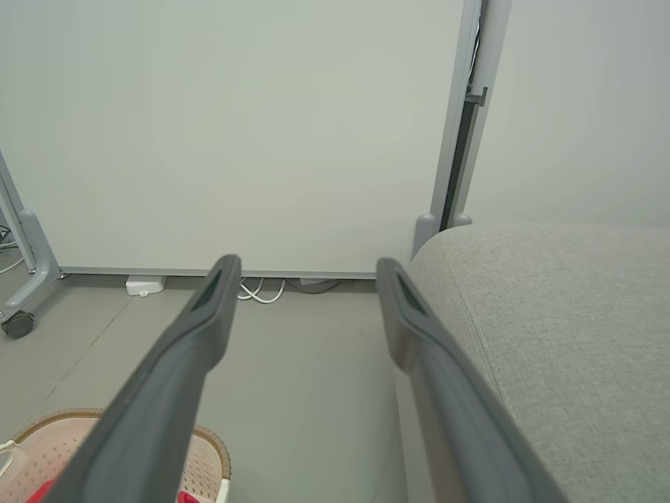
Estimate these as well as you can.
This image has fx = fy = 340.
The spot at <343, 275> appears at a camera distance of 85.7 cm.
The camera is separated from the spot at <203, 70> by 61.6 cm.
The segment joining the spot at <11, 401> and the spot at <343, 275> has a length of 72.8 cm.
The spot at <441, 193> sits 75.1 cm from the camera.
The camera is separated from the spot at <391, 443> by 56.6 cm.
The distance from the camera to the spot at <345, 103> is 65.2 cm.
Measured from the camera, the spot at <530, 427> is 23.8 cm away.
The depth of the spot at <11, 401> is 58.6 cm.
